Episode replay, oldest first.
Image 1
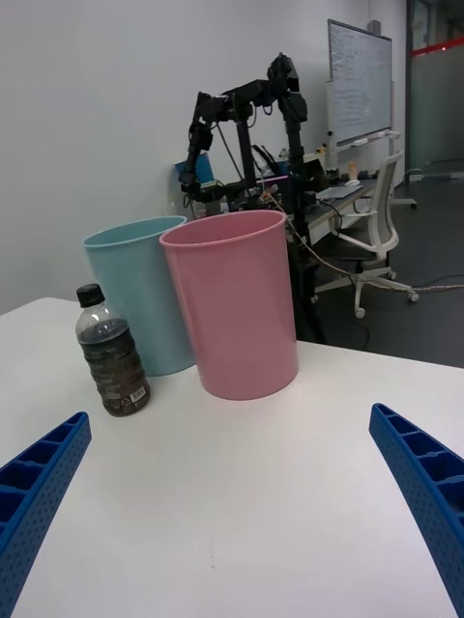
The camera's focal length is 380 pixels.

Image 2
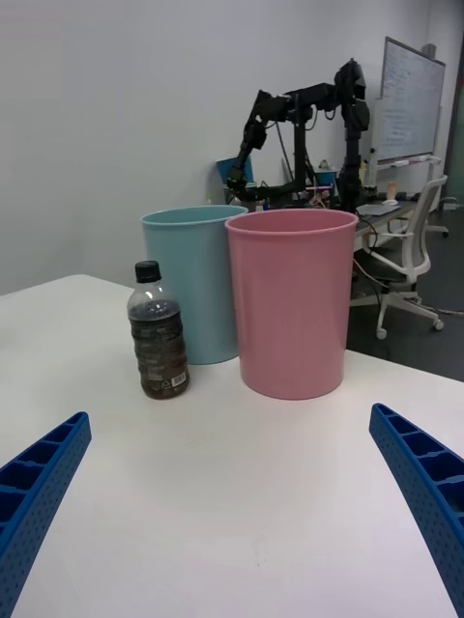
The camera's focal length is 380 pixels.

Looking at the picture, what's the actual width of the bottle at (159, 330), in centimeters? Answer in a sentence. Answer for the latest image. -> I'd say 6.5 cm.
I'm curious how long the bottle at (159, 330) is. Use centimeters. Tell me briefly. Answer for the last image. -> close to 18.7 cm
